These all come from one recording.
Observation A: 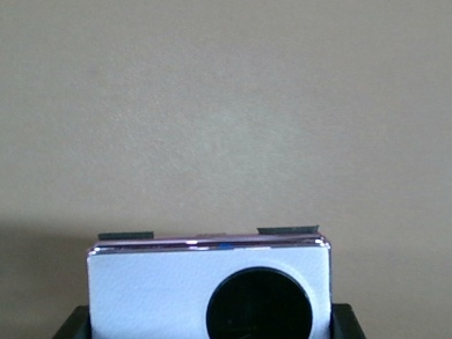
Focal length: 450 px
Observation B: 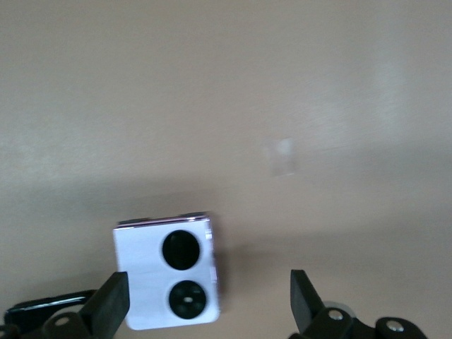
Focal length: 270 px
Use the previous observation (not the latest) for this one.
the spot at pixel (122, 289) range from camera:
13.7 cm.
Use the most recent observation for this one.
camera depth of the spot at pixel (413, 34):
21.4 cm.
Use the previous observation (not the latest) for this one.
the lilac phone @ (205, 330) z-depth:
13.7 cm.
